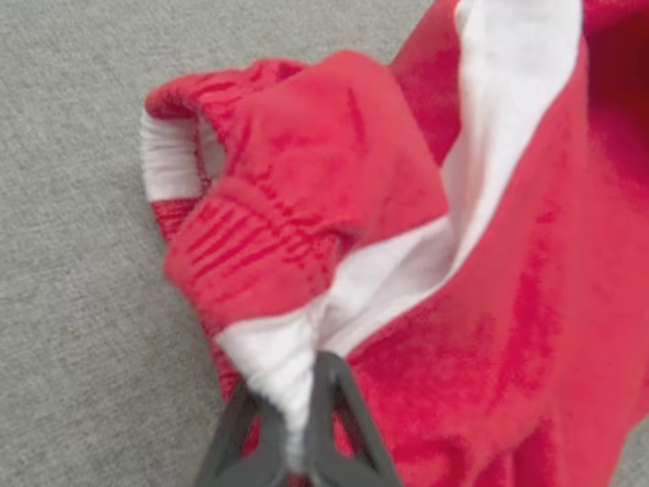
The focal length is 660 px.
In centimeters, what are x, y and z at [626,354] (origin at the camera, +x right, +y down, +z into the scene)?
(7.1, 2.6, 15.5)

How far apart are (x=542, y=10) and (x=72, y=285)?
0.123 metres

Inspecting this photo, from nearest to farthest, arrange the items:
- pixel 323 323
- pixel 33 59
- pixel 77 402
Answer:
pixel 323 323, pixel 77 402, pixel 33 59

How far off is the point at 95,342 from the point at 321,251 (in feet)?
0.210

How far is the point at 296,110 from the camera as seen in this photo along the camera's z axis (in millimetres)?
115

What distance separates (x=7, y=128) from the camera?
17.2 centimetres

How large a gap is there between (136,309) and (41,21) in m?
0.108

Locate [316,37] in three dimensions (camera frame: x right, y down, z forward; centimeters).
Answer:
(-0.3, -7.2, 24.6)

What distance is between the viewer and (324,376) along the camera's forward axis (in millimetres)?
93

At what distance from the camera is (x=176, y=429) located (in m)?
0.133

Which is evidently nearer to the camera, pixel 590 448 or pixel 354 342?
pixel 354 342

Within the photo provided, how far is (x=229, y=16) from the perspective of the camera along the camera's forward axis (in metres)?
0.239

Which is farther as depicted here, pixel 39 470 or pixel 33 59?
pixel 33 59

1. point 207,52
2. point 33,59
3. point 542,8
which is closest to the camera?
point 542,8

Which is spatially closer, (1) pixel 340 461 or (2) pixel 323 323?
(1) pixel 340 461

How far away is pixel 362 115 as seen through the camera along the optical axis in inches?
4.60

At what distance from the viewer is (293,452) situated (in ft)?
0.272

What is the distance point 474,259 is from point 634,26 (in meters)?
0.096

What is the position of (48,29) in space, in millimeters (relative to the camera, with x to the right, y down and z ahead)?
(-82, -63, 204)

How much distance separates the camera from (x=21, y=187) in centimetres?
16.0

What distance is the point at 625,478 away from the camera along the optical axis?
16.9cm

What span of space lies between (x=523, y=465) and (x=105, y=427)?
8.2cm

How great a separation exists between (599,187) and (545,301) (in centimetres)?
5.8
